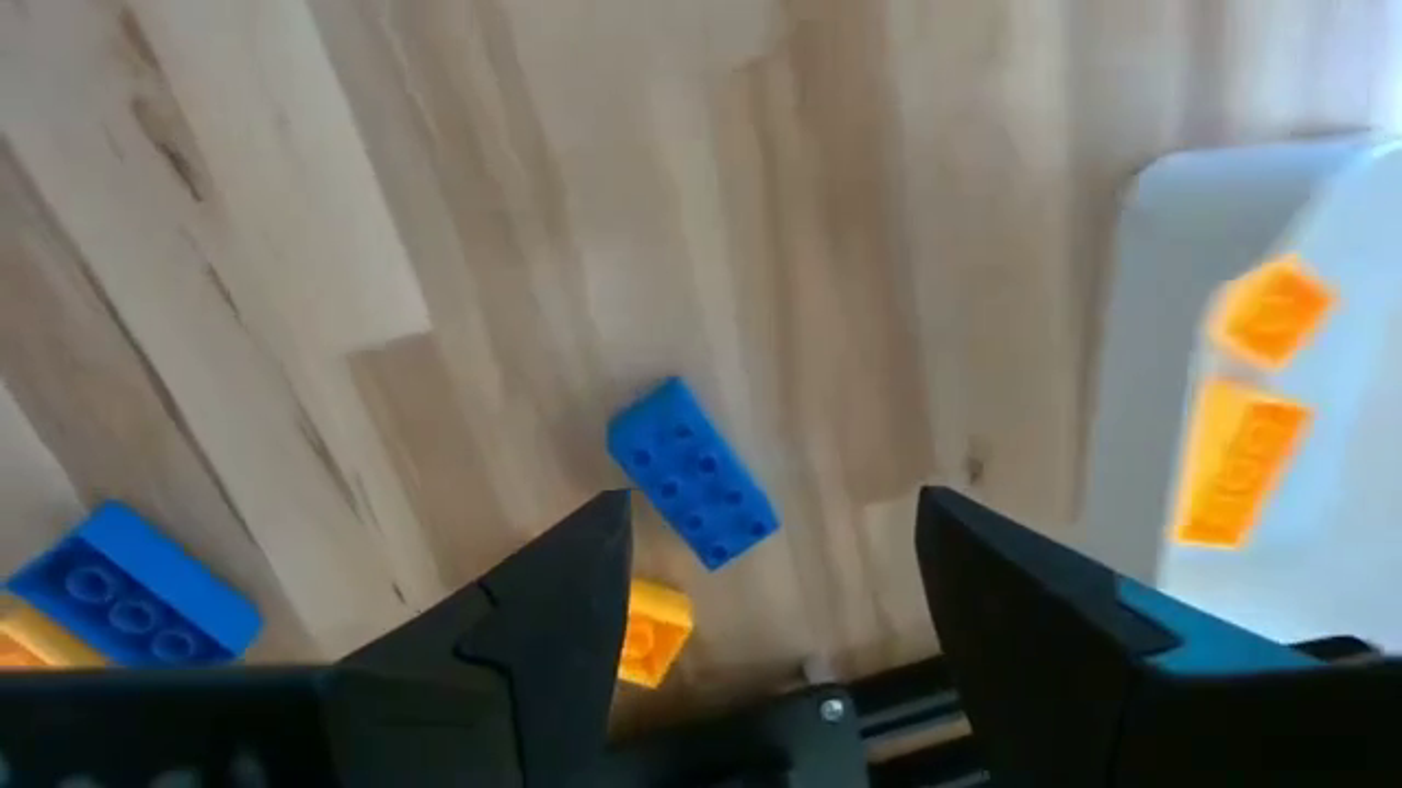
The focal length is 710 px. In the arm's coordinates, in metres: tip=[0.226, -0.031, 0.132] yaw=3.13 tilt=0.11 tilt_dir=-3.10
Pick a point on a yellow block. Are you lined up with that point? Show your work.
Yellow block: at (1249, 423)
Spot straight below the gripper: (696, 300)
Gap right in the picture ≈ 0.212 m
Gap up in the picture ≈ -0.049 m
Picture right, in the arm's axes = (cos(yaw), sin(yaw)) = (cos(3.13), sin(3.13)) = (-1.000, 0.012)
Picture up, in the arm's axes = (-sin(yaw), cos(yaw)) = (-0.012, -1.000)
Move = gap right * picture right + gap up * picture up = 0.212 * (-1.000, 0.012) + (-0.049) * (-0.012, -1.000) = (-0.211, 0.052) m
New position = tip + move = (0.226, -0.031) + (-0.211, 0.052) = (0.015, 0.021) m
Length of the move = sqrt((-0.211)^2 + 0.052^2) = 0.217 m
Lined up (within 0.02 m)? 0.217 >= 0.02, so no
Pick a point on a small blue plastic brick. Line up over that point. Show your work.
Small blue plastic brick: at (680, 460)
Spot straight below the gripper: (696, 300)
Gap right in the picture ≈ -0.007 m
Gap up in the picture ≈ -0.053 m
Picture right, in the arm's axes = (cos(yaw), sin(yaw)) = (cos(3.13), sin(3.13)) = (-1.000, 0.012)
Picture up, in the arm's axes = (-sin(yaw), cos(yaw)) = (-0.012, -1.000)
Move = gap right * picture right + gap up * picture up = -0.007 * (-1.000, 0.012) + (-0.053) * (-0.012, -1.000) = (0.008, 0.053) m
New position = tip + move = (0.226, -0.031) + (0.008, 0.053) = (0.234, 0.022) m
Length of the move = sqrt(0.008^2 + 0.053^2) = 0.054 m
Lined up before moving (within 0.02 m)? 0.054 >= 0.02, so no
